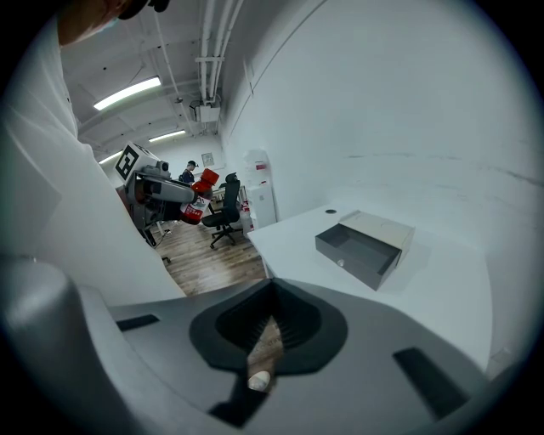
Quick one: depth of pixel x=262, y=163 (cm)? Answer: 151.0 cm.
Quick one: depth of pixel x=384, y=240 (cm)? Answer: 29.2 cm.
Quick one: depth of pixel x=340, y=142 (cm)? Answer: 62.5 cm.
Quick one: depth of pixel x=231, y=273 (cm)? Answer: 140.9 cm.
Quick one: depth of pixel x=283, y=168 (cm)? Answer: 125.1 cm.
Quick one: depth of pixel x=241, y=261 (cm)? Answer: 159.3 cm.
